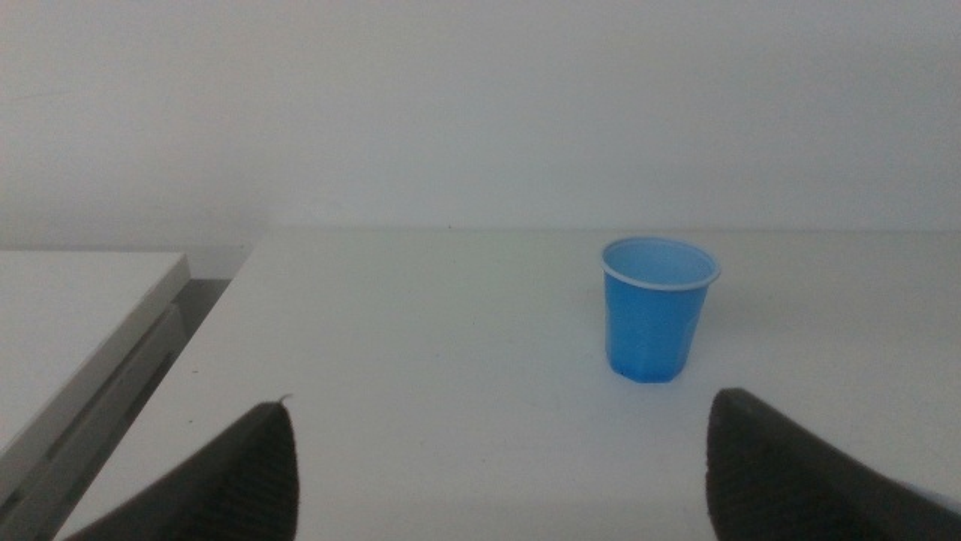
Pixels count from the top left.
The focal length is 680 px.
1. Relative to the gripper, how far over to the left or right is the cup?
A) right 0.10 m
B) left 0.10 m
A)
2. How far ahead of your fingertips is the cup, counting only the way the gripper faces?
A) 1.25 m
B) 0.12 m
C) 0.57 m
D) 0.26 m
D)
